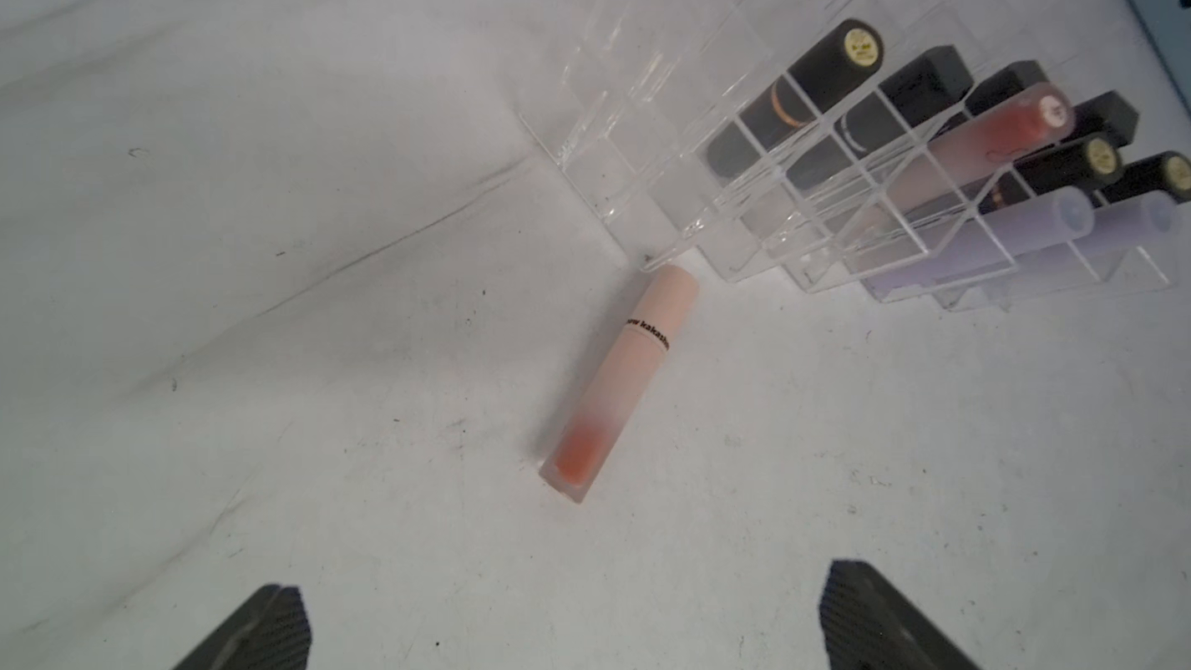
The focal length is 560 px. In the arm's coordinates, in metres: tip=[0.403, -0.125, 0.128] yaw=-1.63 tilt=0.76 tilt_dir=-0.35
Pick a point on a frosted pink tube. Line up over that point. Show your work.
Frosted pink tube: at (621, 379)
Spot straight below the gripper: (450, 520)
Error right in the picture ≈ 0.060 m
Error up in the picture ≈ 0.046 m
Picture right, in the arm's axes = (cos(yaw), sin(yaw)) = (cos(-1.63), sin(-1.63)) = (-0.059, -0.998)
Picture up, in the arm's axes = (-sin(yaw), cos(yaw)) = (0.998, -0.059)
Move = error right * picture right + error up * picture up = 0.060 * (-0.059, -0.998) + 0.046 * (0.998, -0.059) = (0.042, -0.063) m
Goal = tip + move = (0.403, -0.125) + (0.042, -0.063) = (0.445, -0.188) m
Distance to move = sqrt(0.042^2 + (-0.063)^2) = 0.076 m
Lined up before moving (within 0.02 m)? 0.076 >= 0.02, so no
